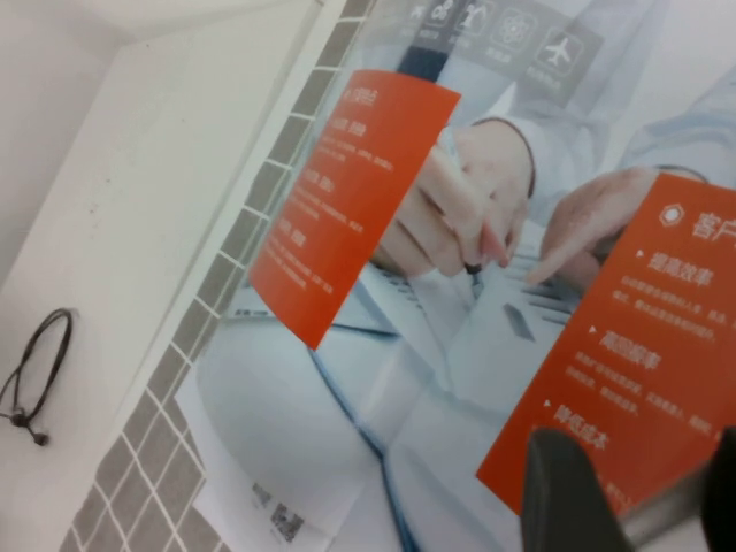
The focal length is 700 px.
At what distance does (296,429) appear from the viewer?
0.328 m

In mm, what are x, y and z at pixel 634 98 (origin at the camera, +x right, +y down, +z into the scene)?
(105, -77, 277)

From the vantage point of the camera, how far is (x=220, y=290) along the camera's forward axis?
502 mm

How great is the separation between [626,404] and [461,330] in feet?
0.279

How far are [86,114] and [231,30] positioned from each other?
0.420m

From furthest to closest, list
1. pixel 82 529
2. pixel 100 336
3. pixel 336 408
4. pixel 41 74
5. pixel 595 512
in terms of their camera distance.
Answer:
pixel 41 74, pixel 100 336, pixel 82 529, pixel 336 408, pixel 595 512

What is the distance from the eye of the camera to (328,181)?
345 mm

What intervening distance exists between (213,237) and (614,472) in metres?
0.394

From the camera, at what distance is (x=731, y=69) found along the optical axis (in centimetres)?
24.9

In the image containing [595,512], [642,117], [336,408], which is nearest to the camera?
[595,512]

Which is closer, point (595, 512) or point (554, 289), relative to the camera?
point (595, 512)

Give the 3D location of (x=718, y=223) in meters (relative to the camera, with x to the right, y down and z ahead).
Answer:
(0.116, -0.023, 0.231)

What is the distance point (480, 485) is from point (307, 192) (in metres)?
0.173

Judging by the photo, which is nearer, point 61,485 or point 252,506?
point 252,506

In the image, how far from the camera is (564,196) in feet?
0.937

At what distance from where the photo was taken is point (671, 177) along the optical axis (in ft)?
0.819

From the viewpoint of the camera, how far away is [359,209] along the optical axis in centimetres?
32.0

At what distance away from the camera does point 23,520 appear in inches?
23.76

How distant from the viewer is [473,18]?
30.8 cm

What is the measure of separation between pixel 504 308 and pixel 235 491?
0.625ft

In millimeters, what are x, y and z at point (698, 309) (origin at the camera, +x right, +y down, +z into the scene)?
(107, 6, 226)

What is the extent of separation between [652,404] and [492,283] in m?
0.090

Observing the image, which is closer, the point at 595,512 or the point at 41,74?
the point at 595,512
